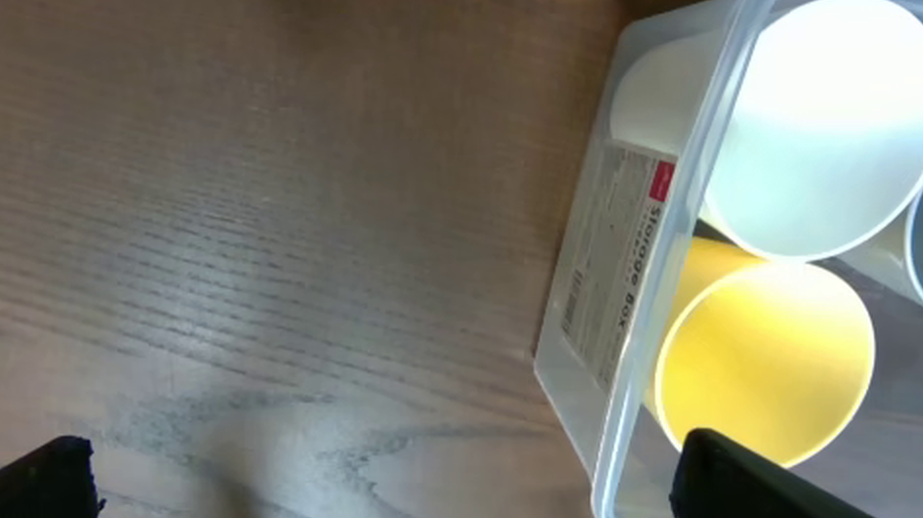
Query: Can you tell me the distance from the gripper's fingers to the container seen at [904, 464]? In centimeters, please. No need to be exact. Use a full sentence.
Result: The gap between the jaw tips and the container seen at [904, 464] is about 38 cm.
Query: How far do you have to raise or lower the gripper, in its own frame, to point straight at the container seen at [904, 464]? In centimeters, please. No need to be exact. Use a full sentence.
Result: The up/down offset of the container seen at [904, 464] from the tool axis, in the gripper's frame, is 18 cm down.
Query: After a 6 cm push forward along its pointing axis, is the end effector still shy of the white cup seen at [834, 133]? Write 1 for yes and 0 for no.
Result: 1
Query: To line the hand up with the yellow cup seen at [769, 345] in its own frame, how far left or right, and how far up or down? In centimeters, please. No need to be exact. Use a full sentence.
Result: Aligning the claw with the yellow cup seen at [769, 345] in the gripper's frame takes 15 cm to the right and 7 cm down.
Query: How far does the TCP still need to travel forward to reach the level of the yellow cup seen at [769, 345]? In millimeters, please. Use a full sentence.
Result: In the pointing direction, the distance still to close between the jaws and the yellow cup seen at [769, 345] is 126 mm.
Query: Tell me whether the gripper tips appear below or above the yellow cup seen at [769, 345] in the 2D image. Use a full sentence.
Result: The gripper tips appear below the yellow cup seen at [769, 345] in the 2D image.
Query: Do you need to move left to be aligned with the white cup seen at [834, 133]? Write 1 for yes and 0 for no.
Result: 0
